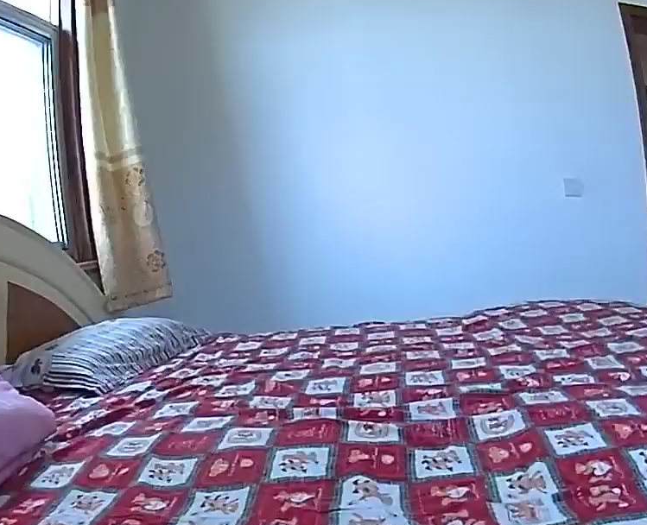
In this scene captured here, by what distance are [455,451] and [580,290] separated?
6.825 feet

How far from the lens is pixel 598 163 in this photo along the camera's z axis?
239.5cm

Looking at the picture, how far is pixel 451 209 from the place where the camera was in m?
2.49

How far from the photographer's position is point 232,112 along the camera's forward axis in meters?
2.54

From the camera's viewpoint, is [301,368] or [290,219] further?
[290,219]

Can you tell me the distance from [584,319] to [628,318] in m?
0.13

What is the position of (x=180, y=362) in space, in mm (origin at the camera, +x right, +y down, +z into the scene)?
(-386, 258, 1368)

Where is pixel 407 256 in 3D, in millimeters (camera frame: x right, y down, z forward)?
(396, -33, 2517)

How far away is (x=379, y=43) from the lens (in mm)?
2462

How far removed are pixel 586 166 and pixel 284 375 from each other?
2.03 meters

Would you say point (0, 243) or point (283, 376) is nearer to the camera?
point (283, 376)

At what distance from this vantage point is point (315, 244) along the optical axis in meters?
2.55

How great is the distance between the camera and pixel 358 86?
2.49 meters

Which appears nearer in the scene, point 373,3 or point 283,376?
point 283,376

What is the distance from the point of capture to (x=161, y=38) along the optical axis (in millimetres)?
2548

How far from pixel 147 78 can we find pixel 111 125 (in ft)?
2.51

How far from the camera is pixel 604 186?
7.861 ft

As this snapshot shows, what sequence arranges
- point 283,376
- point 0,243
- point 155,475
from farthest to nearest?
point 0,243 → point 283,376 → point 155,475

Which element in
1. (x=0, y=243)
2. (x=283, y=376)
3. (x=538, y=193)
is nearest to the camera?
(x=283, y=376)

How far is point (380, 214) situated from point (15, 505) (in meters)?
2.12

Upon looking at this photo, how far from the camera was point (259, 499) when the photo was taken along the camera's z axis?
1.928ft

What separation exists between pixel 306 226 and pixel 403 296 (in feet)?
1.88

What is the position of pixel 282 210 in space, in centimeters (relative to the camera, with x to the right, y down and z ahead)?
(-19.3, -25.6, 255.5)
